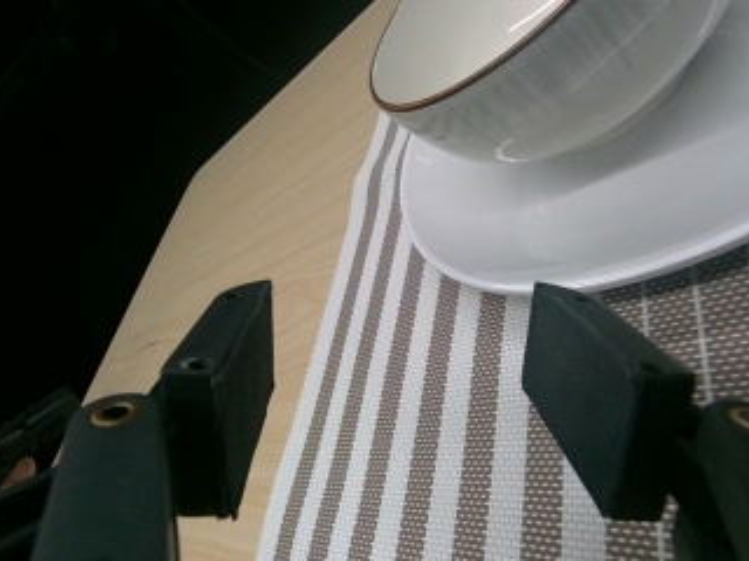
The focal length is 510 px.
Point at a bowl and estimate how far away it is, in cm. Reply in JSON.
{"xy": [518, 80], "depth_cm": 12.7}
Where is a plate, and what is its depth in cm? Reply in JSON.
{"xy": [586, 220], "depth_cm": 16.3}
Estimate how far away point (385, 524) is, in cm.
17.4
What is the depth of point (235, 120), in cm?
155.2
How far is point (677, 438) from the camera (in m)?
0.067
